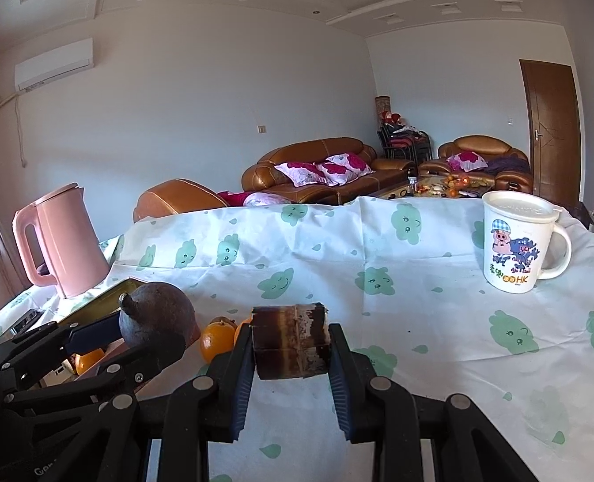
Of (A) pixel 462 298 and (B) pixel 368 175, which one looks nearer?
(A) pixel 462 298

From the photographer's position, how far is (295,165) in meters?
2.690

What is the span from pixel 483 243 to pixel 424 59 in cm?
458.0

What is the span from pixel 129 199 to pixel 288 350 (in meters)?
2.598

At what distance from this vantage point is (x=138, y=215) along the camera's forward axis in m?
1.748

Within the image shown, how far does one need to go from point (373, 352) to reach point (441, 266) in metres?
0.180

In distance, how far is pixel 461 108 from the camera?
10.571 feet

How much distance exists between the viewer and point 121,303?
0.120 metres

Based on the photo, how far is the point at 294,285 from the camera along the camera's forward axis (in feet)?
1.086

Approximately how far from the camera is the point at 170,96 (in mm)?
2197

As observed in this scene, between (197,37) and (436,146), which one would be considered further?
(436,146)

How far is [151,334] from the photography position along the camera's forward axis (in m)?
0.126

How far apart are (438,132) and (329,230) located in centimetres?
432.0

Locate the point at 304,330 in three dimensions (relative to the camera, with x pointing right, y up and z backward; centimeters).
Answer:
(0.3, -3.5, -10.2)

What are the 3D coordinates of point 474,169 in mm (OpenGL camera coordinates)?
(2177, 919, -2727)

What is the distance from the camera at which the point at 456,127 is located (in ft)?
11.181

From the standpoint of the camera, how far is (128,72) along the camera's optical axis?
72.68 inches

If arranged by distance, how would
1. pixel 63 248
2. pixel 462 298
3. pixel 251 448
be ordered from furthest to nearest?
pixel 63 248 → pixel 462 298 → pixel 251 448

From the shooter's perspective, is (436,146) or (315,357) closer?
(315,357)

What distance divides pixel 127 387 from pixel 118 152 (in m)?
2.601

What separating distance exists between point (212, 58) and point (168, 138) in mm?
1067

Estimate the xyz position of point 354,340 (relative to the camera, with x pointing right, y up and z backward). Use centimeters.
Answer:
(5.0, -8.4, -21.8)

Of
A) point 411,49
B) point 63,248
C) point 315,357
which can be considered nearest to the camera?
point 315,357
